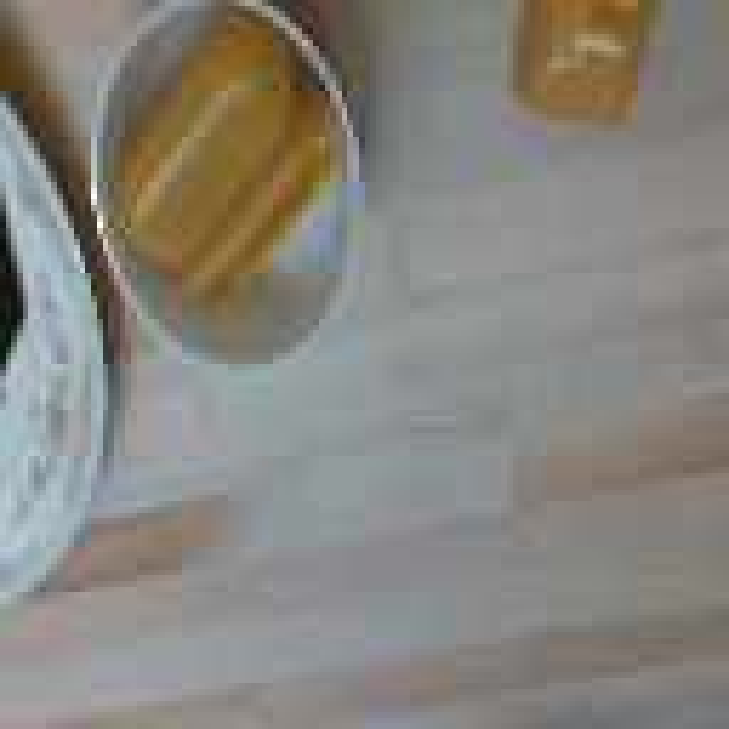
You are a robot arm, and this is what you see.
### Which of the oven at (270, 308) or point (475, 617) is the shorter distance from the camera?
Oven not found.

### Determine whether point (481, 333) is located at a distance greater than 0.7m from the camera. True or false?
False.

